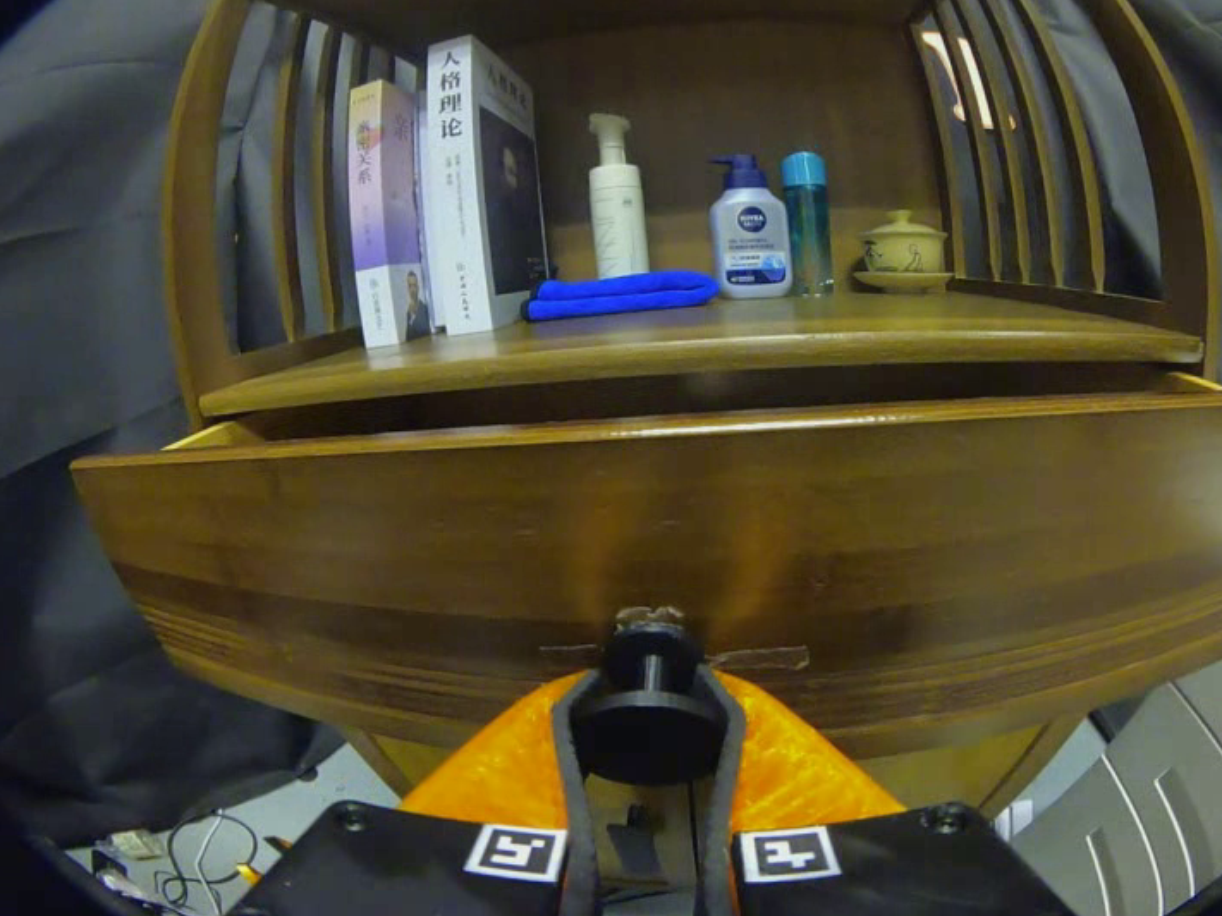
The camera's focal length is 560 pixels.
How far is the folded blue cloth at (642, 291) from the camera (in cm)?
39.5
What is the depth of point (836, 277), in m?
0.497
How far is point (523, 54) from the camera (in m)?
0.426
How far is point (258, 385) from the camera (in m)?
0.247
